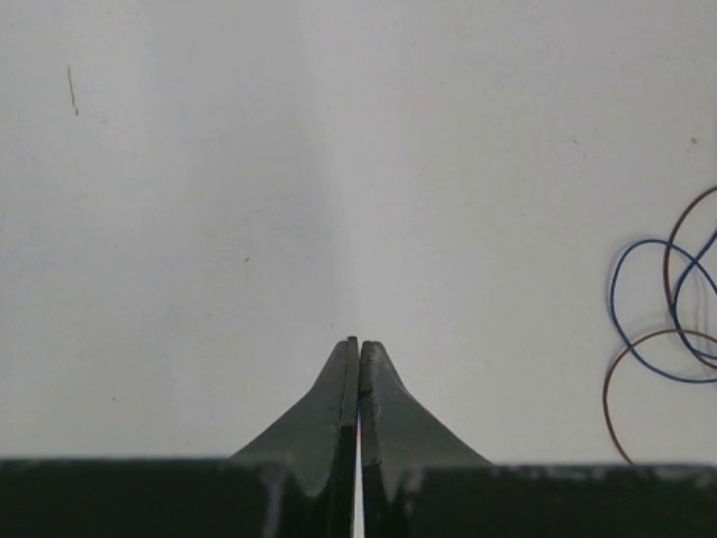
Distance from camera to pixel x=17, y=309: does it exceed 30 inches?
No.
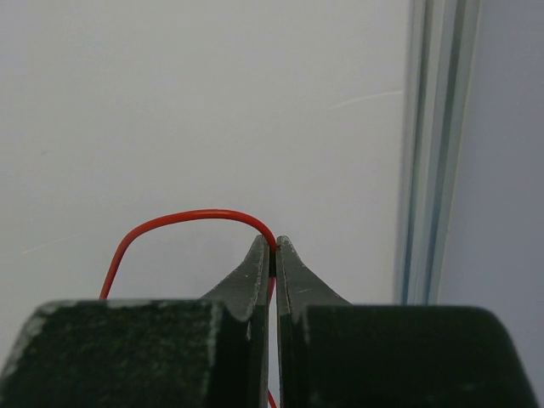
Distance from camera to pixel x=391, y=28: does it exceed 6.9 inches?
Yes.
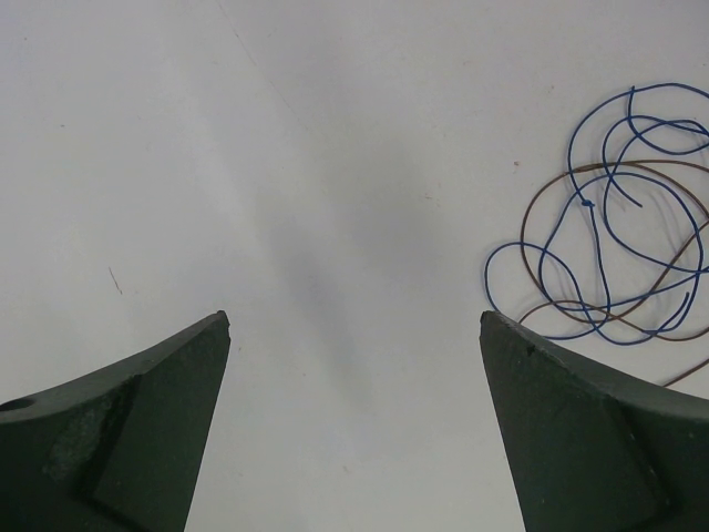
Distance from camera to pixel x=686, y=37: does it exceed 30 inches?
No.
